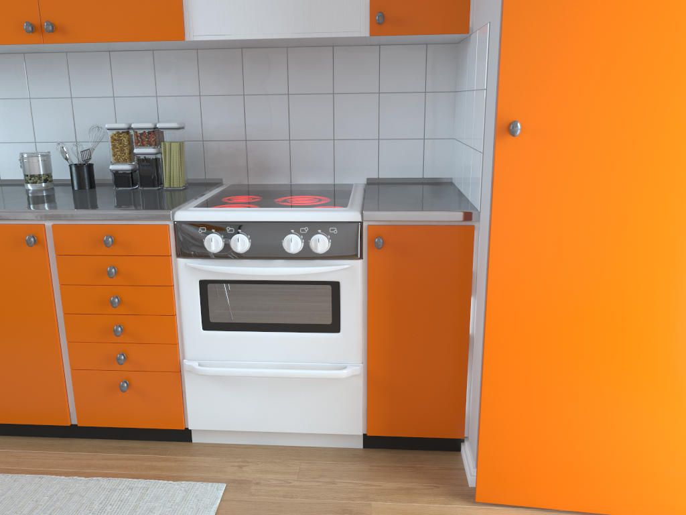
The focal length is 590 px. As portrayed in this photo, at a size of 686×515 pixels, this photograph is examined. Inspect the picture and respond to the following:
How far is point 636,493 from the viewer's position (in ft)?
5.62

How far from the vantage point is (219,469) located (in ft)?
6.59

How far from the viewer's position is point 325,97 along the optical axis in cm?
244

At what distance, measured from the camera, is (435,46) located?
236cm

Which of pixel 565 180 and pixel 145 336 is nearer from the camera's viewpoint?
pixel 565 180

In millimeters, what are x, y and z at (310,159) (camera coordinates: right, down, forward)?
(-62, -385, 2515)

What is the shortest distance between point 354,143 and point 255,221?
0.75 metres

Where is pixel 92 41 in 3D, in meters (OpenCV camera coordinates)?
(-0.83, -0.74, 2.12)

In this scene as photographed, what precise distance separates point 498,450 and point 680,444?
0.49 m

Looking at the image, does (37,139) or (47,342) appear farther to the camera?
(37,139)

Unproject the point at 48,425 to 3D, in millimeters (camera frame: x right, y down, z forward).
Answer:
(-1025, 646, 2200)

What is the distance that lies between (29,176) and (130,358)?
924mm

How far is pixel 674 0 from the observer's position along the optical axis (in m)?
1.39

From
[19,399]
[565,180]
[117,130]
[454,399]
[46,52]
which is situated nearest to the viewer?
[565,180]

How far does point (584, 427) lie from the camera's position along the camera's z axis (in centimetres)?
169

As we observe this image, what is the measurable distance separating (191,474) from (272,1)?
163cm

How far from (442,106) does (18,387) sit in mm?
1933

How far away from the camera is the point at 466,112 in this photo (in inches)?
82.9

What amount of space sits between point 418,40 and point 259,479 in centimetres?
166

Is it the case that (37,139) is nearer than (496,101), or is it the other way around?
(496,101)

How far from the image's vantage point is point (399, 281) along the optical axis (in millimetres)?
1918

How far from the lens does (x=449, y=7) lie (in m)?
1.99

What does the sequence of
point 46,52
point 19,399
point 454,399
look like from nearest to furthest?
point 454,399 → point 19,399 → point 46,52
